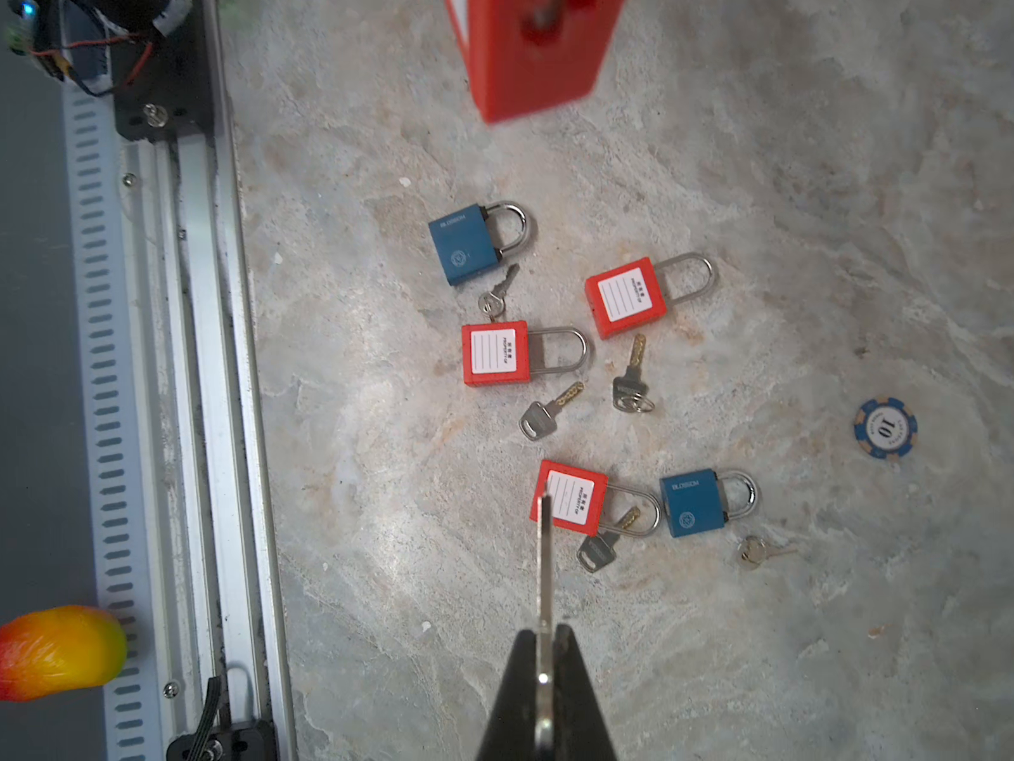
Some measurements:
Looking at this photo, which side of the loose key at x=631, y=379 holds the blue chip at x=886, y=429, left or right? right
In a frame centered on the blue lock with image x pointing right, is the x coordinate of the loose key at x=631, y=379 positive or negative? positive
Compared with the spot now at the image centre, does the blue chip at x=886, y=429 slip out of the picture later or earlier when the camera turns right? later
